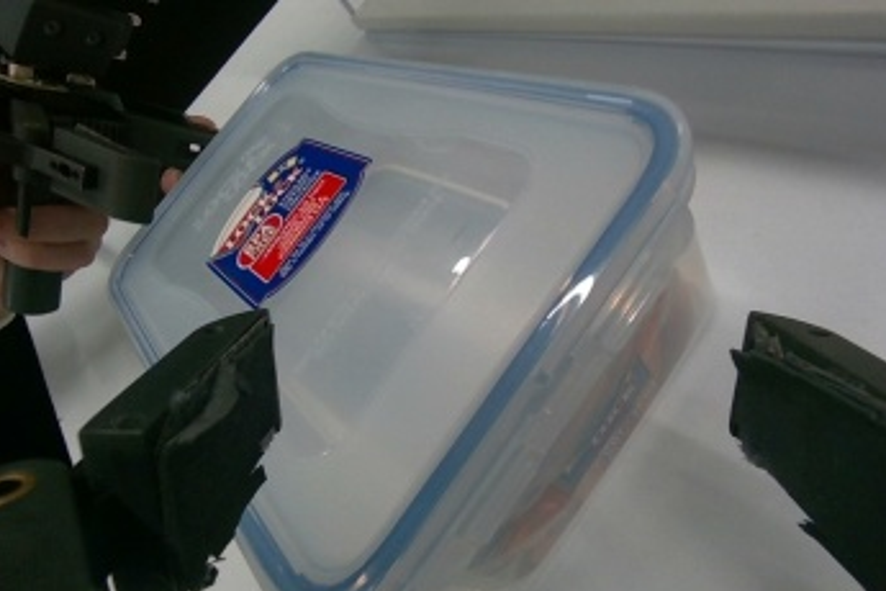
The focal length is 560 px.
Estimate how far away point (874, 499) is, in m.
0.066
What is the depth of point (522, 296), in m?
0.110
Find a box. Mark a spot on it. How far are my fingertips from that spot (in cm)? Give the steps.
Where the fingertips would meet: at (500, 340), depth ≈ 11.2 cm
Box: at (427, 206), depth ≈ 13.4 cm
Ahead = object depth - fingertip depth = 13.4 - 11.2 = 2.2 cm
Right of the fingertips ≈ -1.6 cm
Down from the fingertips ≈ -3.1 cm
Distance = sqrt(ahead^2 + right^2 + down^2) = sqrt(2.2^2 + (-1.6)^2 + (-3.1)^2) = 4.1 cm
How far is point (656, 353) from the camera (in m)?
0.162
